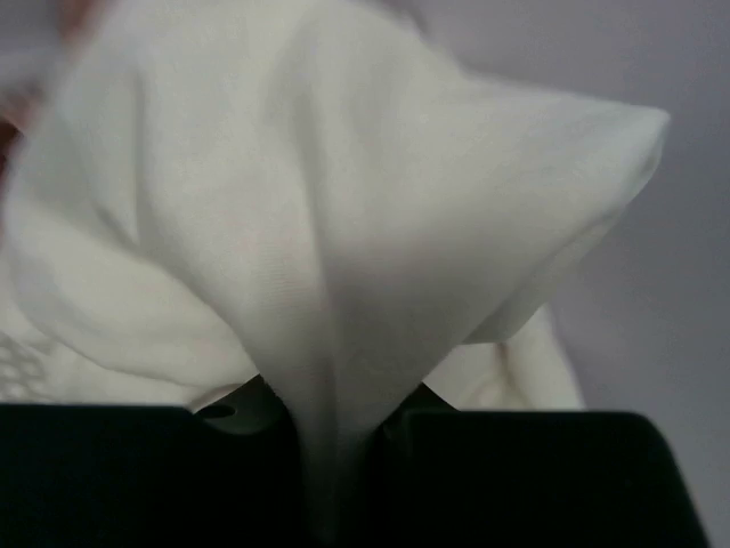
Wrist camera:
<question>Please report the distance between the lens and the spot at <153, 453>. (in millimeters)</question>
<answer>approximately 32 millimeters</answer>
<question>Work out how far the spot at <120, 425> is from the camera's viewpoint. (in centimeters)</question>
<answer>approximately 3.3 centimeters</answer>
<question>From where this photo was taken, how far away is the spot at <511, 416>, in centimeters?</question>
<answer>approximately 3.4 centimeters</answer>
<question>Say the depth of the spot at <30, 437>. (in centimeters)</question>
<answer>approximately 3.2 centimeters</answer>
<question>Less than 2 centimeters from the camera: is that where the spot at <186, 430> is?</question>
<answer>no</answer>
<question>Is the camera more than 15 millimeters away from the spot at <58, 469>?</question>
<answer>yes</answer>
